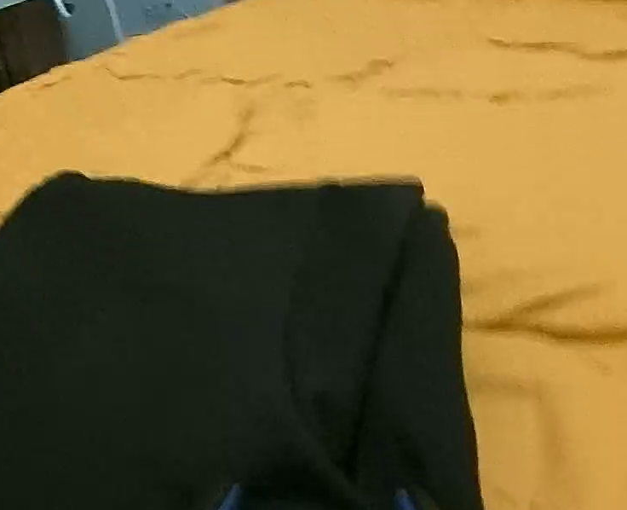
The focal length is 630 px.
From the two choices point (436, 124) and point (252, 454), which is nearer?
point (252, 454)

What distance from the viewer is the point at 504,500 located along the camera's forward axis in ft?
0.660

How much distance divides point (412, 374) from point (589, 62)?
70.2 cm

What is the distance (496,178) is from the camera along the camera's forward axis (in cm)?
42.7

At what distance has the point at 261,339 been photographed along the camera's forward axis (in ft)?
0.734

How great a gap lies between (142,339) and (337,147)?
0.296m

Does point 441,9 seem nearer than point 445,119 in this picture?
No

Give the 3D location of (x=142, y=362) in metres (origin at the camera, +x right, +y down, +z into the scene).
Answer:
(-0.062, 0.038, 0.224)

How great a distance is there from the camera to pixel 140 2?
198.2 centimetres

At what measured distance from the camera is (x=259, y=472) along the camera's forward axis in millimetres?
147

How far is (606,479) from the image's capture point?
0.207 meters

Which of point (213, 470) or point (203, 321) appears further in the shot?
point (203, 321)

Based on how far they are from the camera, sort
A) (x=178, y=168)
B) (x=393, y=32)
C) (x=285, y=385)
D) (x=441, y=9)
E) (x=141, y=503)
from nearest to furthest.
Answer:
(x=141, y=503)
(x=285, y=385)
(x=178, y=168)
(x=393, y=32)
(x=441, y=9)

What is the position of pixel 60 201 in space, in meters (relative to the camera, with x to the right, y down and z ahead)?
(-0.159, -0.037, 0.384)

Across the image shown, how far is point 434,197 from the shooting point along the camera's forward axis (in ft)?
1.325

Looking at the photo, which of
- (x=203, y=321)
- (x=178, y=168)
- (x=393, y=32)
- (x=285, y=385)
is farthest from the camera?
(x=393, y=32)

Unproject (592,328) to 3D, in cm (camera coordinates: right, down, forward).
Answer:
(13.3, 3.2, 28.4)

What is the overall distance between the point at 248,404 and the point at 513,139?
1.269 feet

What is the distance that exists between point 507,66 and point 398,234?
54.3 cm

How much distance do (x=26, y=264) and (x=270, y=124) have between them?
0.289 metres

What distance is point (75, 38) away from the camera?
1385mm

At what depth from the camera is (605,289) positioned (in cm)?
30.9

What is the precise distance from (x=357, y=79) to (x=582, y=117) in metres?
0.254
